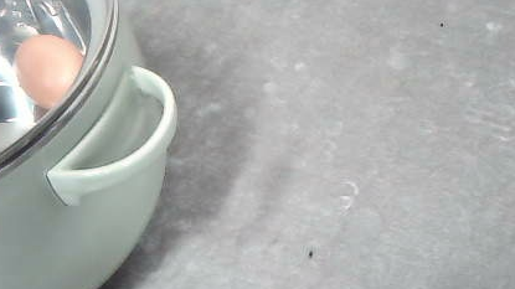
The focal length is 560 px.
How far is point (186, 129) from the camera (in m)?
0.406
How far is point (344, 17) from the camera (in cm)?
46.3
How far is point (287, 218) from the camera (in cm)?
35.9
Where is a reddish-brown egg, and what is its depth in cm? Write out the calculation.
Position in the image: (47, 67)
Edge pixels: (24, 90), (71, 42)
Size in the image = √((71 - 24)² + (90 - 42)²) = 67 px
Actual size ≈ 4.2 cm
Depth = focal length × actual size / size in the image = 560 × 4.2 / 67 = 35.1 cm
